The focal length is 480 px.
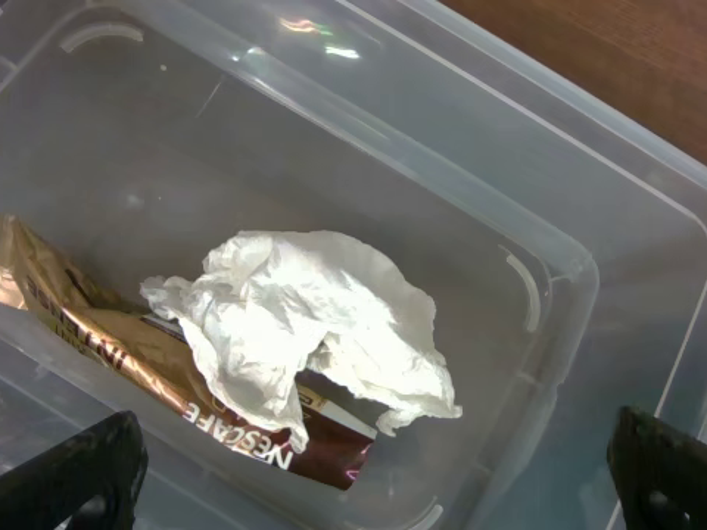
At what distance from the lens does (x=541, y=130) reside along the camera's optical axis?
0.546ft

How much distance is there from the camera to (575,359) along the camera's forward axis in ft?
0.73

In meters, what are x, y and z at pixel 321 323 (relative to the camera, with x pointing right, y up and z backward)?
(-0.011, -0.021, -0.172)

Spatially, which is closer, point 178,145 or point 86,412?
point 86,412

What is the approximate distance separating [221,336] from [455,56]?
0.13 meters

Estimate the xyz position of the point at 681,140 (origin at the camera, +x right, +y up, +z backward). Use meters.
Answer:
(0.190, 0.072, -0.265)

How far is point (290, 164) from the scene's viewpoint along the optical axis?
243mm

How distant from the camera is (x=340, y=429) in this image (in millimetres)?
188

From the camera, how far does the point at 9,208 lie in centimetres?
23.2

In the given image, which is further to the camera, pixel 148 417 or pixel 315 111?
pixel 315 111

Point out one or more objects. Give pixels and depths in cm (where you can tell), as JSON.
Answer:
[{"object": "white napkin", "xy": [307, 331], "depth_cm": 17.4}, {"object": "brown wrapper", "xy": [71, 331], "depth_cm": 19.3}, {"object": "clear box", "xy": [616, 280]}]

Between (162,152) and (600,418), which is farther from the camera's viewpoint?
(162,152)

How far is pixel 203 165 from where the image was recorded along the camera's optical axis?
0.789ft

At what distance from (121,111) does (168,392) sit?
0.472ft

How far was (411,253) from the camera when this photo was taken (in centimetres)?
23.6

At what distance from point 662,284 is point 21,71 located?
0.31m

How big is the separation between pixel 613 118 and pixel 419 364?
0.348 feet

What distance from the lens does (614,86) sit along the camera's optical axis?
0.27m
